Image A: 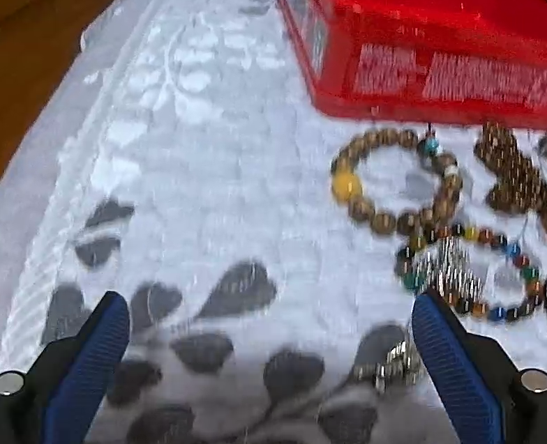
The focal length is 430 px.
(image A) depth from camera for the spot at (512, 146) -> 0.229 m.
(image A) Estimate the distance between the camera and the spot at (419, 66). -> 0.217 m.
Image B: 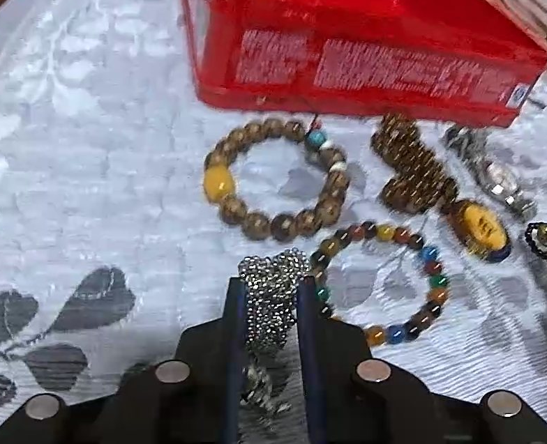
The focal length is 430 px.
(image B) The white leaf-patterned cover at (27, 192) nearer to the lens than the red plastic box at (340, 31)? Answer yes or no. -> Yes.
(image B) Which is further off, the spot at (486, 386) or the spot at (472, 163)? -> The spot at (472, 163).
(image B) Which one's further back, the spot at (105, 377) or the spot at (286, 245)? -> The spot at (286, 245).
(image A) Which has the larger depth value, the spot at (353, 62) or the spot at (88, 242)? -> The spot at (353, 62).
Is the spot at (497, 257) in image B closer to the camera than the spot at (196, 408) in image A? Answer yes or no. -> No.
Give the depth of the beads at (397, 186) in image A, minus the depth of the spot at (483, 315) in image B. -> 0.035 m.
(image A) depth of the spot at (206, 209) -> 0.187 m.
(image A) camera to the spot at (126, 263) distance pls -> 0.164 m.
